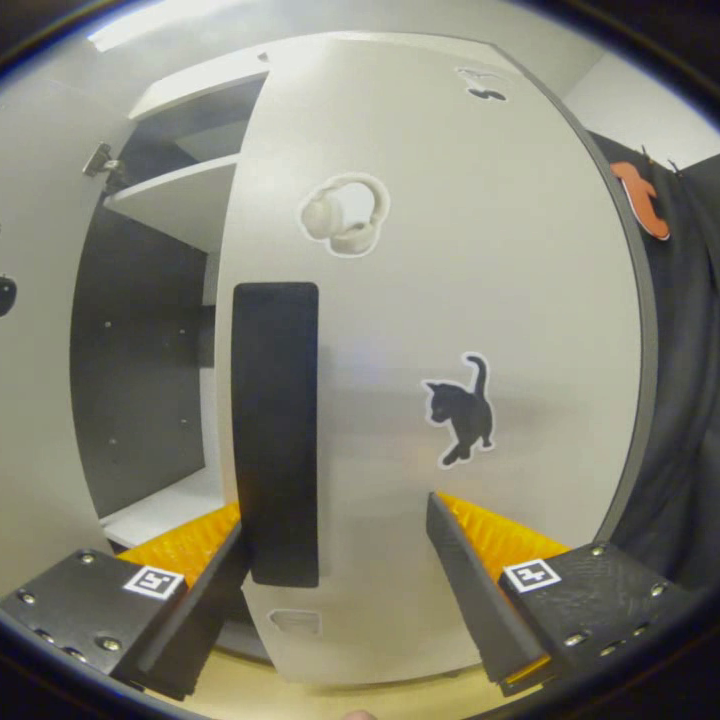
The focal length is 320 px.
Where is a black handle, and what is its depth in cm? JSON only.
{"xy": [275, 430], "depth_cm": 11.4}
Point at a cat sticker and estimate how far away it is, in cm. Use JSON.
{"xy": [462, 411], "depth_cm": 14.0}
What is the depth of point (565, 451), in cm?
13.4
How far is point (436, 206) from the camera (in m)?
0.139
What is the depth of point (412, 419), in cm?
14.2
